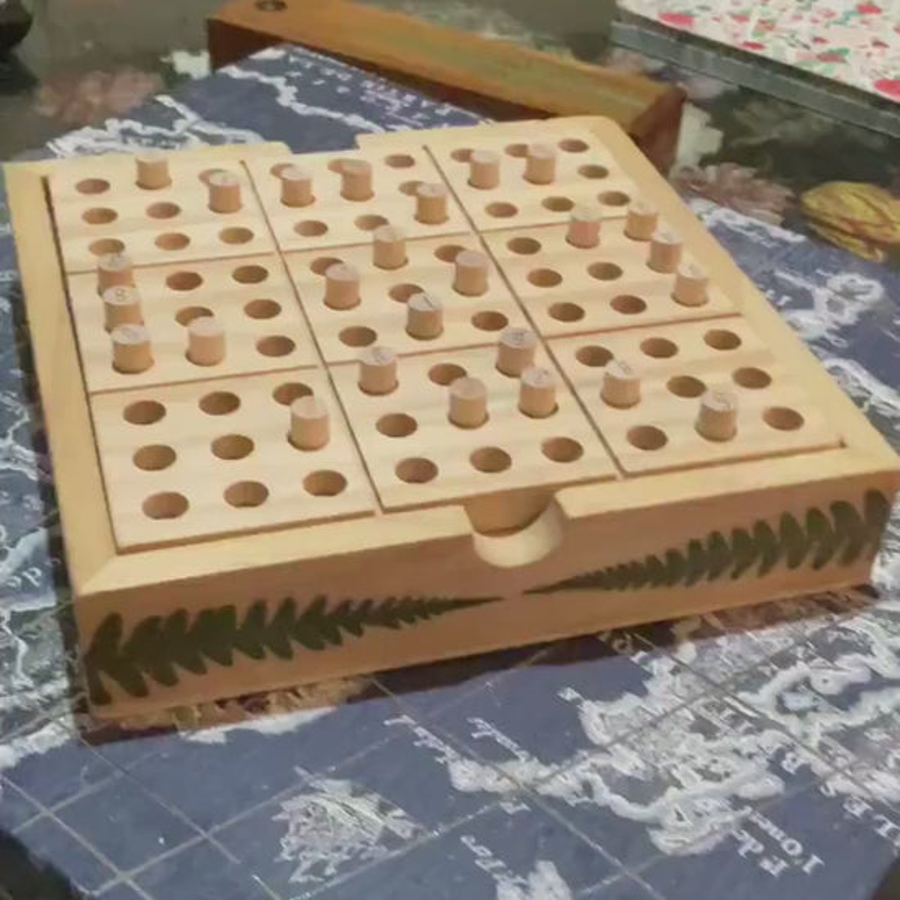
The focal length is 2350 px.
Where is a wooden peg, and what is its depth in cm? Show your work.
Position in the image: (537, 391)
Edges: (537, 365), (539, 418)
Size in pixels = sqrt((539 - 537)**2 + (418 - 365)**2) = 53 px
Real size ~ 1.3 cm
Depth = focal length * real size / size in pixels = 2350 * 1.3 / 53 = 57.6 cm
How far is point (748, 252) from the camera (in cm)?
74.5
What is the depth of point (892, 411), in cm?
66.4
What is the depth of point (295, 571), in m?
0.54
